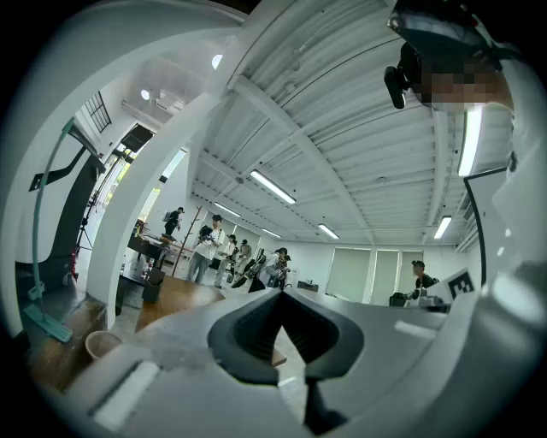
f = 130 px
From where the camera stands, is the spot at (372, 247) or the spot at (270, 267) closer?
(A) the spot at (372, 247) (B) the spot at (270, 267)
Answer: B
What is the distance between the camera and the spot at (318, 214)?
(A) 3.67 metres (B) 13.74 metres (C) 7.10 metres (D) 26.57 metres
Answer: A
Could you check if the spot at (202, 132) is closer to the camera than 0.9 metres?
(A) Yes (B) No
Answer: B
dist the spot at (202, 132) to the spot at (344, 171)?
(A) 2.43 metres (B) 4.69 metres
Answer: A
